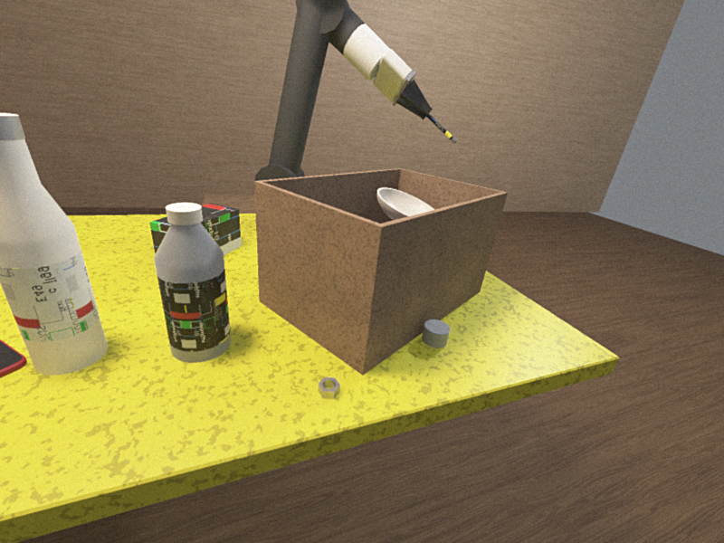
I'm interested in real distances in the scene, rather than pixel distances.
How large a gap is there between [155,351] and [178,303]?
0.086 meters

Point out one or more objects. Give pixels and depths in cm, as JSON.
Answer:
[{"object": "cylinder", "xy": [435, 333], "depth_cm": 42.0}, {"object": "nut", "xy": [328, 384], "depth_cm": 35.1}, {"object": "bowl", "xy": [400, 204], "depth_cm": 56.6}, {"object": "bottle", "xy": [193, 287], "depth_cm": 32.8}]

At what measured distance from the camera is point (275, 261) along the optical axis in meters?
0.430

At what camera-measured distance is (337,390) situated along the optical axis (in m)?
0.339

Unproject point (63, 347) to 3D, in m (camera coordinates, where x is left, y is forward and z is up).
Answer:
(0.284, 0.325, -0.073)

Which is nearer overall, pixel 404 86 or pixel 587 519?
pixel 404 86

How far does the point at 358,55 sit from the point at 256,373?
577 millimetres

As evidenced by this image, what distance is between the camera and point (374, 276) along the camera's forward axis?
1.054 feet

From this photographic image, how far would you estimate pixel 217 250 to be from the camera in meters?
0.345

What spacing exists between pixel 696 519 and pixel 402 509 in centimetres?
87.3

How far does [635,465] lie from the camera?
3.753ft

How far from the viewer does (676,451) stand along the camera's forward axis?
1.213 meters

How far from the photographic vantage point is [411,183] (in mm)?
609

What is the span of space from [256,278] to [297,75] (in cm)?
38.6

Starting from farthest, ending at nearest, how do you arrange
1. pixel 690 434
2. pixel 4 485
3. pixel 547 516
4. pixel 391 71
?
pixel 690 434
pixel 547 516
pixel 391 71
pixel 4 485

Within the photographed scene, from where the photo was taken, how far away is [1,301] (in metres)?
0.429

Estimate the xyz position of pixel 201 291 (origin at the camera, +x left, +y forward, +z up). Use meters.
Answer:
(0.157, 0.334, -0.020)
